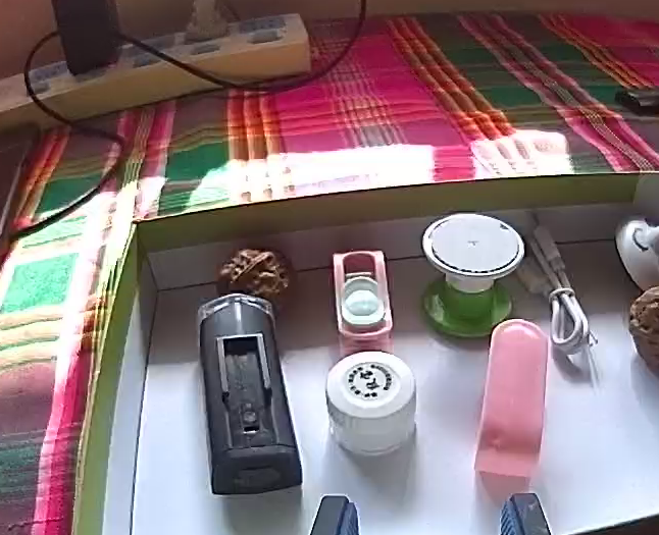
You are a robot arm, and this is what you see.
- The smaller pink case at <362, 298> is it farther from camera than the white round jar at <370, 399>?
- yep
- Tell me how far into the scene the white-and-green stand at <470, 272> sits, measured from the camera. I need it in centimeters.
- The white-and-green stand at <470, 272> sits about 19.9 cm away.
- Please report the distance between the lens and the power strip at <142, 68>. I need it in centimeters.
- Roughly 40.7 cm from the viewpoint.
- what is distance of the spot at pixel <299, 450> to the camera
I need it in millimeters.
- About 188 mm from the camera.
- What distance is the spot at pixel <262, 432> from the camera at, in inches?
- About 6.7 in from the camera.
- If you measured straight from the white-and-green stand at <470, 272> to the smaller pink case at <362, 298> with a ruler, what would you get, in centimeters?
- It comes to 3.6 cm.
